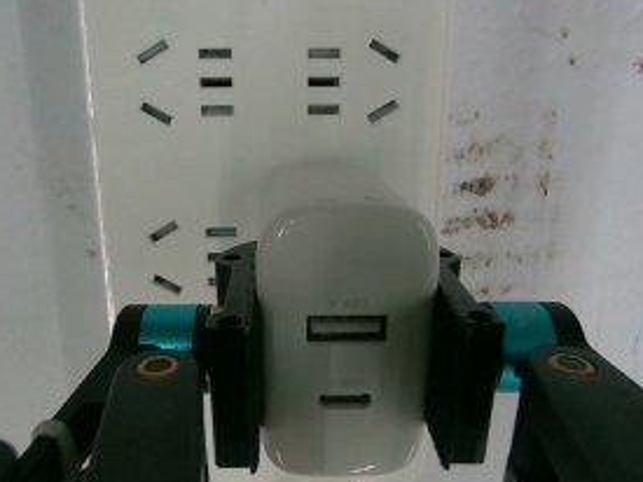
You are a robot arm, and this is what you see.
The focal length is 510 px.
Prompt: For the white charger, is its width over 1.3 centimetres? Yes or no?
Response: yes

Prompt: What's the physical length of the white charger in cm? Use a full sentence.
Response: The estimated length of the white charger is 6.8 centimetres.

